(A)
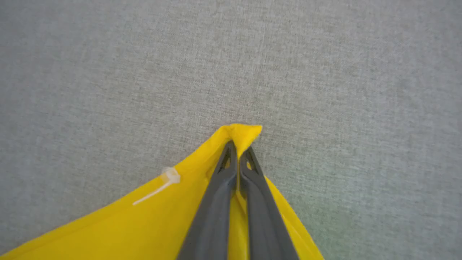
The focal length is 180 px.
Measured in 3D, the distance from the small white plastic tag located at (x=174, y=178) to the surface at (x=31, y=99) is 12 cm.
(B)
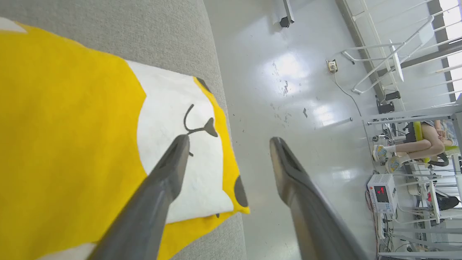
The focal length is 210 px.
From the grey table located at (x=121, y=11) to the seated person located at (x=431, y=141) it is 285 cm.
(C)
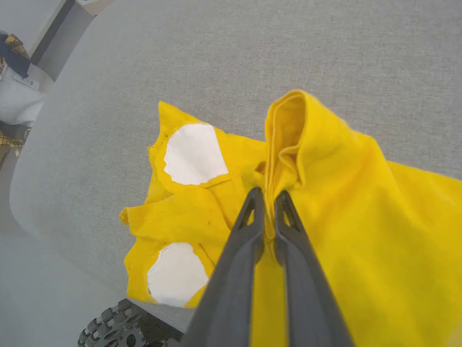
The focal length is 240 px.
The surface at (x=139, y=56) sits 38 cm from the camera.
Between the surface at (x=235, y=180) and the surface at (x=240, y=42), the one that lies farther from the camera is the surface at (x=240, y=42).
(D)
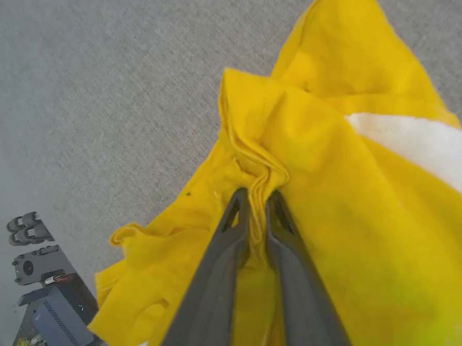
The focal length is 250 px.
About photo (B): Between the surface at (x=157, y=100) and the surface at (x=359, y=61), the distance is 260 cm.
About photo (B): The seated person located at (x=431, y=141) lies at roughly 208 cm from the camera.
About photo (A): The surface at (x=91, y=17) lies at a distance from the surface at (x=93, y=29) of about 1 cm.
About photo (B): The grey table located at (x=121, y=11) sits 17 cm from the camera.
